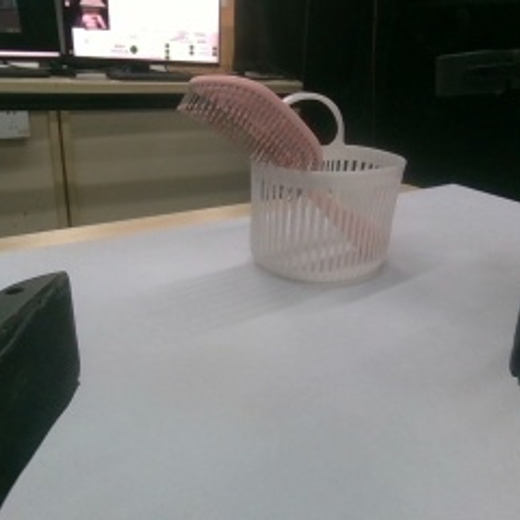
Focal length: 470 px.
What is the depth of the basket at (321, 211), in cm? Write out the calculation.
Real size ≈ 12.0 cm
Edges: (252, 175), (396, 206)
Apparent size = √((396 − 252)² + (206 − 175)²) = 147 px
Depth = focal length × real size / apparent size = 470 × 12.0 / 147 = 38.4 cm
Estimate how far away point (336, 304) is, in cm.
35.7
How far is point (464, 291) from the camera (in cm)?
38.9
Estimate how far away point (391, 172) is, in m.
0.363
